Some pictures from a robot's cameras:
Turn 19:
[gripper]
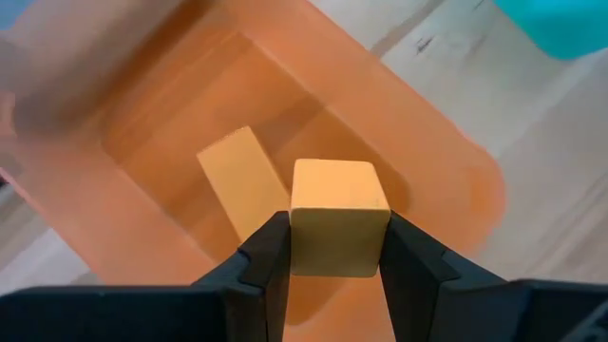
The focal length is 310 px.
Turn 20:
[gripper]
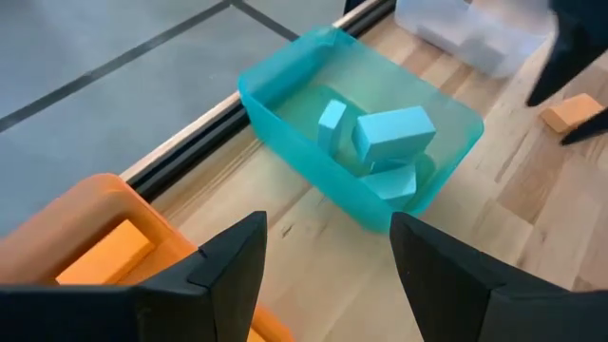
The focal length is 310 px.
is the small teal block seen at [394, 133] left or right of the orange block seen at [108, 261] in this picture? right
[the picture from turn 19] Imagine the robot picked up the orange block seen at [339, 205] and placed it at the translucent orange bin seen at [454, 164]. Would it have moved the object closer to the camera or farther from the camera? farther
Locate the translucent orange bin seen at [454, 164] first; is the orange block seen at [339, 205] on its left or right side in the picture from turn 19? left
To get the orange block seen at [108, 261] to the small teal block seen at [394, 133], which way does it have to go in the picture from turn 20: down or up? up
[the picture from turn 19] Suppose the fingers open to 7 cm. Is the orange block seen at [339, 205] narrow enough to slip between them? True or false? true
